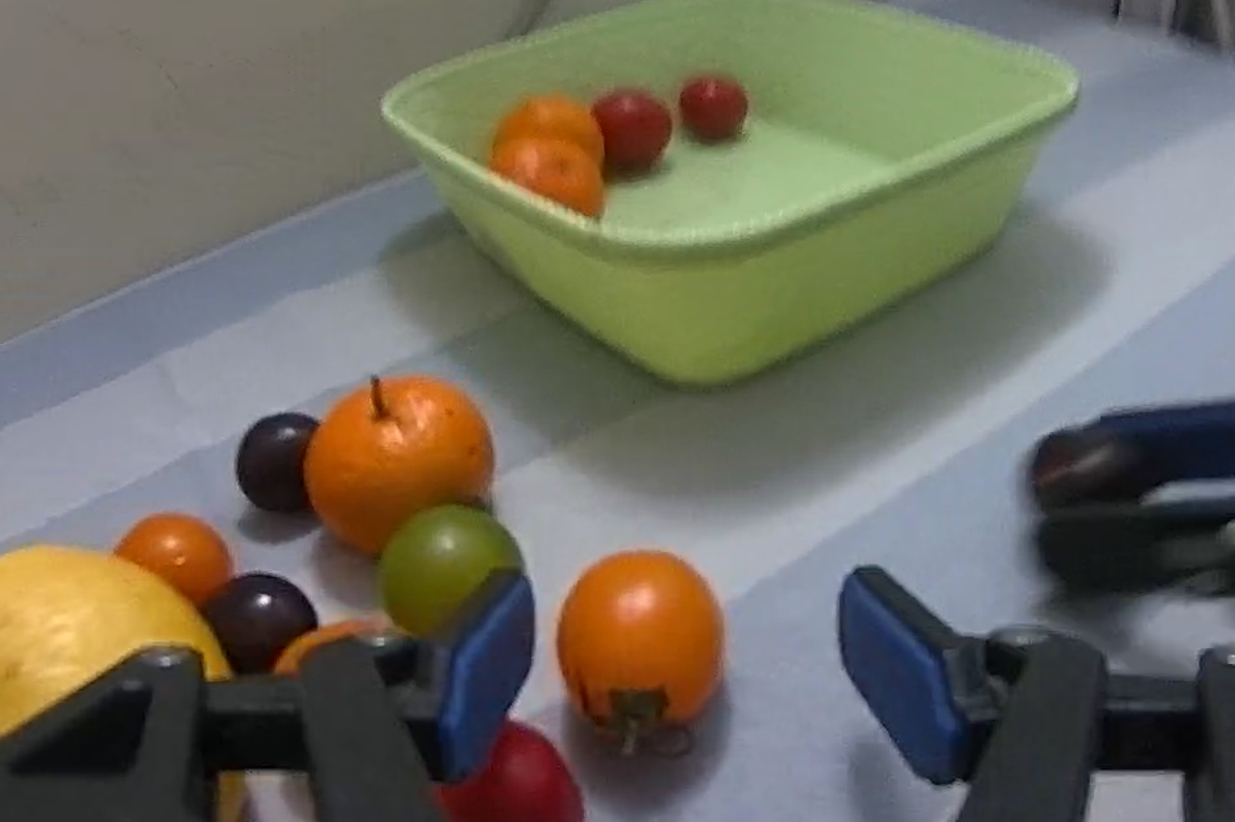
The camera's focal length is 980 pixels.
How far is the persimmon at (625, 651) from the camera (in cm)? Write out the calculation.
Real size ≈ 2.9 cm
Edges: (558, 662), (725, 635)
Apparent size = sqrt((725 - 558)^2 + (662 - 635)^2) = 169 px
Depth = focal length * real size / apparent size = 980 * 2.9 / 169 = 16.8 cm
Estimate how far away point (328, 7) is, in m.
0.33
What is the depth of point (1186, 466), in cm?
18.7
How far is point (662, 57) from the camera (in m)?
0.36
